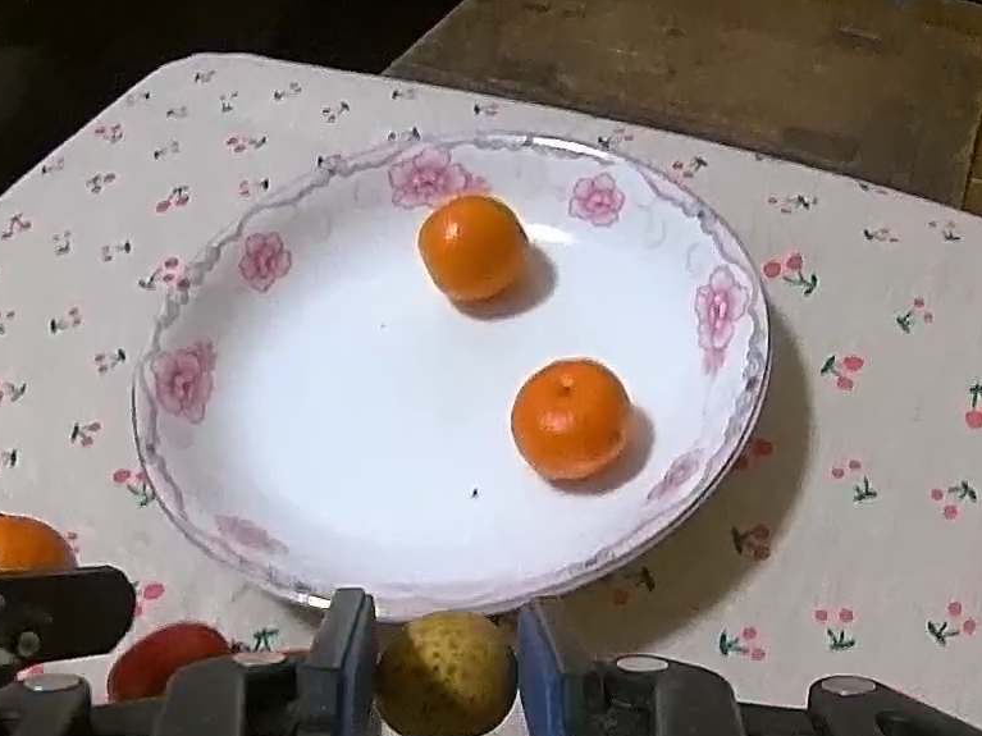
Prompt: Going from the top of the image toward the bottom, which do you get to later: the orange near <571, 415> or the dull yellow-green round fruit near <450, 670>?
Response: the dull yellow-green round fruit

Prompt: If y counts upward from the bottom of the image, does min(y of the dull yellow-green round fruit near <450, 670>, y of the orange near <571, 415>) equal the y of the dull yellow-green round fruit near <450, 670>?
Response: yes

